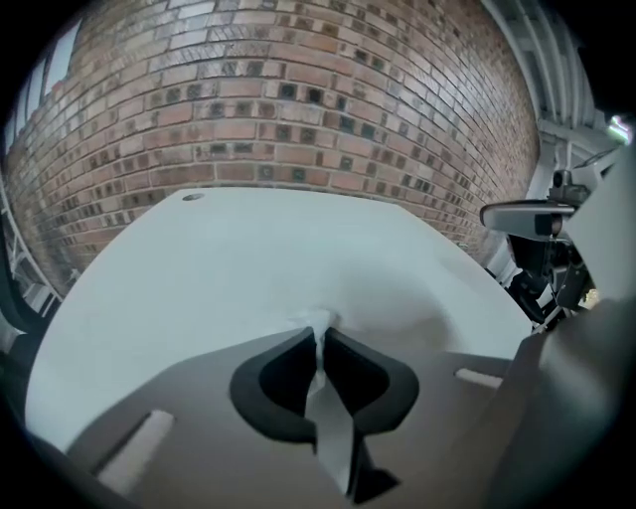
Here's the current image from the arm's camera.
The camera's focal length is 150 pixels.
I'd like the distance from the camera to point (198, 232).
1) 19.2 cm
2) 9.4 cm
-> 1) 19.2 cm
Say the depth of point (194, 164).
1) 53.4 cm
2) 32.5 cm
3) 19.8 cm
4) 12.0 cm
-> 2) 32.5 cm
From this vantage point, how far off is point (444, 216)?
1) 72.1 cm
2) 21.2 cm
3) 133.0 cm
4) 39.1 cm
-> 1) 72.1 cm
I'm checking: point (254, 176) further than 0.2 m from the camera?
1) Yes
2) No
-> 1) Yes
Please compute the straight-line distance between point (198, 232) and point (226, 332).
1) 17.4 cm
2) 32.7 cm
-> 1) 17.4 cm
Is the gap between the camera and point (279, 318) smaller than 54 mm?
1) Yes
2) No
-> 2) No
